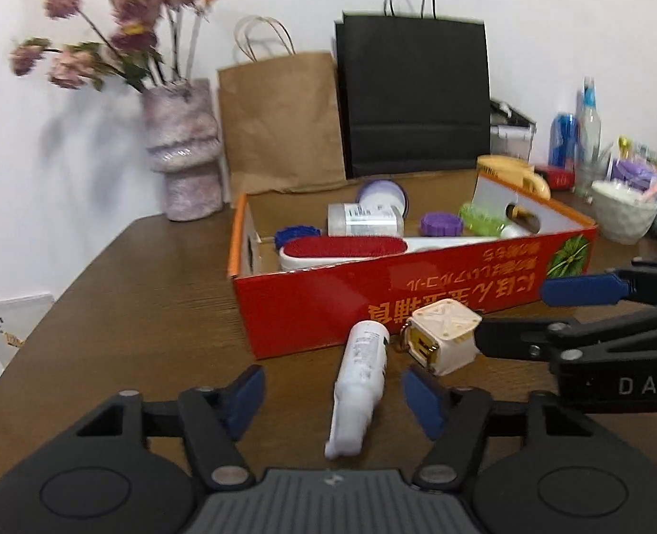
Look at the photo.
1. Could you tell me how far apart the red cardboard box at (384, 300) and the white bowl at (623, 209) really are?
15.6 inches
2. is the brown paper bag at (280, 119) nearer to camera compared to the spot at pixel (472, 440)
nope
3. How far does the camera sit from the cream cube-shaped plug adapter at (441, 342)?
8.3 inches
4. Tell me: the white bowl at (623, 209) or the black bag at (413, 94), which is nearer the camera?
the white bowl
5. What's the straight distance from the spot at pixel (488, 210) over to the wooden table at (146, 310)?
17.2 inches
